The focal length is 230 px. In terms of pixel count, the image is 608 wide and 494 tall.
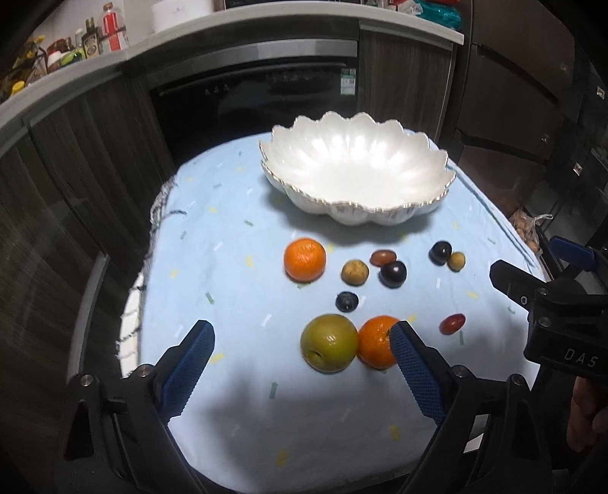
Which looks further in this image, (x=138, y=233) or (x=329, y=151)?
(x=138, y=233)

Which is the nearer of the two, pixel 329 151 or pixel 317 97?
pixel 329 151

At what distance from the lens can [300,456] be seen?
14.0 centimetres

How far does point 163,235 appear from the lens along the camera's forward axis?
293 millimetres

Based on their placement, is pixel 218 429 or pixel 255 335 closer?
pixel 218 429

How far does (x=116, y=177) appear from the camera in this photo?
1.315 feet

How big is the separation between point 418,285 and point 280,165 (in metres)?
0.254

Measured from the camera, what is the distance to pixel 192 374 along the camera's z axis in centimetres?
7.9

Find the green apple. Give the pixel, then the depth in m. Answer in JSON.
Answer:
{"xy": [329, 343], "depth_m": 0.164}

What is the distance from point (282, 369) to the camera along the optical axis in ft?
0.626

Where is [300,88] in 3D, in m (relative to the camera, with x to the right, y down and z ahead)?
(0.000, -0.467, 0.519)

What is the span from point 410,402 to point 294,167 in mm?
354

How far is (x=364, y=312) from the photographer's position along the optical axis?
222 millimetres

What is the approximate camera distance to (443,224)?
287 millimetres

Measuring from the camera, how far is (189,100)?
19.23 inches

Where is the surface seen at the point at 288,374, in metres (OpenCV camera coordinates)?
(-0.011, 0.102, 0.187)

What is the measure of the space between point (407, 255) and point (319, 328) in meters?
0.154

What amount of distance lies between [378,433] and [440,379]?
0.451 ft
